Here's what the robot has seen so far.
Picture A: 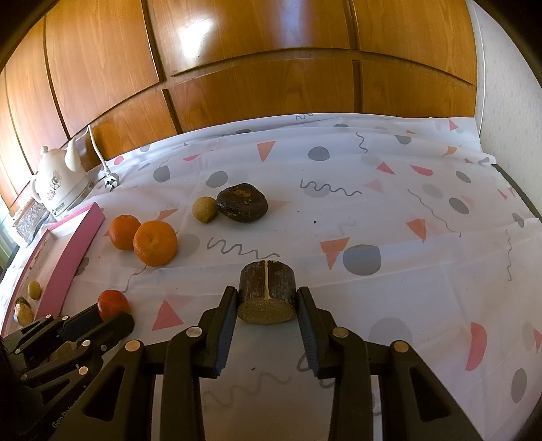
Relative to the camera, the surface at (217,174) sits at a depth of 26.8 cm.
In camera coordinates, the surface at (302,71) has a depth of 29.8 cm.
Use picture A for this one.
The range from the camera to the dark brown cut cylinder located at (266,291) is 10.7 cm.
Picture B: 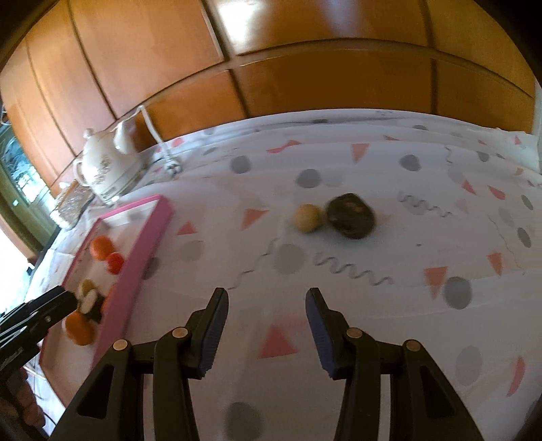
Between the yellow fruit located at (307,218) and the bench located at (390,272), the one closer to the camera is the bench.
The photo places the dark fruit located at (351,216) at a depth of 16.3 cm.
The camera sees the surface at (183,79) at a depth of 32.5 cm.
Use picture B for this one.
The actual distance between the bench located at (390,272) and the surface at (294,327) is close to 8.7 cm.
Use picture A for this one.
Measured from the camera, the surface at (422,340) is 9.1 cm away.
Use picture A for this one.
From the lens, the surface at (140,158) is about 38.5 cm away.
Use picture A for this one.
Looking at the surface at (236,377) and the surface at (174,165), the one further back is the surface at (174,165).
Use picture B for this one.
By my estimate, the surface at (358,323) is 12.7 cm from the camera.
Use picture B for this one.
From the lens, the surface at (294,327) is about 13.8 cm away.
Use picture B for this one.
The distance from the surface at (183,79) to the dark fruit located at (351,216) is 43.5 cm.
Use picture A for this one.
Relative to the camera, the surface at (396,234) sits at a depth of 15.4 cm.
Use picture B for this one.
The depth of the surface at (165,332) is 15.4 cm.
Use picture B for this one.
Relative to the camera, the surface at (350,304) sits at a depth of 13.9 cm.
